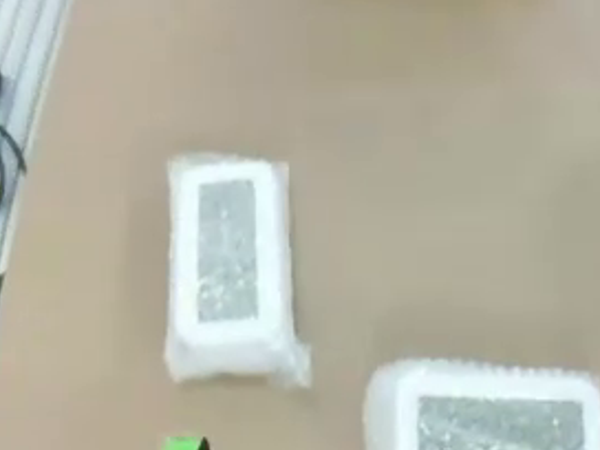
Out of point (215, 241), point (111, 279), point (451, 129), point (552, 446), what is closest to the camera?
point (552, 446)

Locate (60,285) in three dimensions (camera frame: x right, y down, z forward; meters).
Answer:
(-0.186, 0.046, 0.606)

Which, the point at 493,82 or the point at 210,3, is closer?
the point at 493,82

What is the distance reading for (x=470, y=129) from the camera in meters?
0.652

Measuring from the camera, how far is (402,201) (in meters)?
0.623

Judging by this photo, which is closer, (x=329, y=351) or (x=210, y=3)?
(x=329, y=351)

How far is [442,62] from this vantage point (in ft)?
2.262

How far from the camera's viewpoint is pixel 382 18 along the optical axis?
0.720 m

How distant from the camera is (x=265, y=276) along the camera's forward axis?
53.7cm

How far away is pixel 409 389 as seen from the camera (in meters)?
0.474

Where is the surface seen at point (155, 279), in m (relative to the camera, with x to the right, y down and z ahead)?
(-0.110, 0.040, 0.604)

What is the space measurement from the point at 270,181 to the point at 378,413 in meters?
0.186

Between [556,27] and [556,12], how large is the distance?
0.019 m

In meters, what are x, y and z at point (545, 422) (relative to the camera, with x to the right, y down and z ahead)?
(0.149, 0.122, 0.470)

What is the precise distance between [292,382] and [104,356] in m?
0.141

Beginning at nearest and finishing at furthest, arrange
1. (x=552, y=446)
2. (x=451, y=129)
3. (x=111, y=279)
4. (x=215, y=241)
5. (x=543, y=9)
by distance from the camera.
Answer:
1. (x=552, y=446)
2. (x=215, y=241)
3. (x=111, y=279)
4. (x=451, y=129)
5. (x=543, y=9)

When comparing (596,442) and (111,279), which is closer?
(596,442)

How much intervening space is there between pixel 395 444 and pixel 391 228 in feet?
0.649

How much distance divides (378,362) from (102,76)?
1.180ft

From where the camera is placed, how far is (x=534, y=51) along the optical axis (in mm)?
691

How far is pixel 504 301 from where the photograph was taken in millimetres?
575

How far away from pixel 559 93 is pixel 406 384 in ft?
1.071

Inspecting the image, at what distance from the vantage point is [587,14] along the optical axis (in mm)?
712
